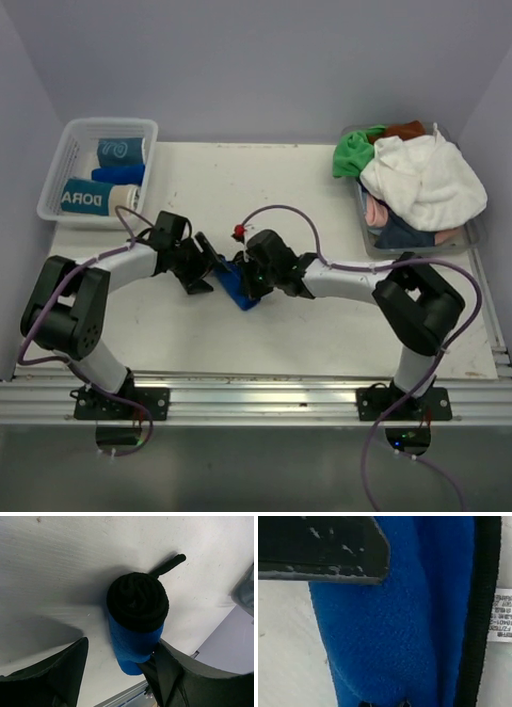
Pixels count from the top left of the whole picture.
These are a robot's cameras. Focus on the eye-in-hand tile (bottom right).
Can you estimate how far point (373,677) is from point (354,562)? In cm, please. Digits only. 4.0
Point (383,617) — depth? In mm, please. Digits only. 128
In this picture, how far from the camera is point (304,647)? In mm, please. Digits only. 182
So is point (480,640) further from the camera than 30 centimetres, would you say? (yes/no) no
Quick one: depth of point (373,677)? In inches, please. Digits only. 5.0
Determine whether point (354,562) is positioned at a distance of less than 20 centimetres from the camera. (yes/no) yes
